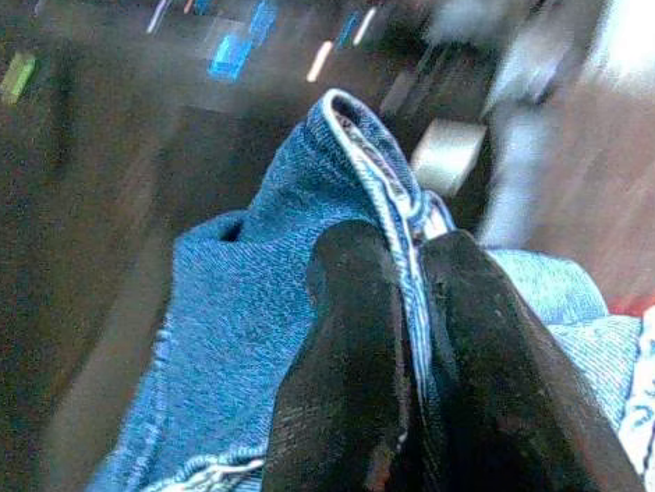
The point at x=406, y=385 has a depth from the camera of 6 cm.
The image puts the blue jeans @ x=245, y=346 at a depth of 12 cm.
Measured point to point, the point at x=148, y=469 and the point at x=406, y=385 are 6 cm apart.
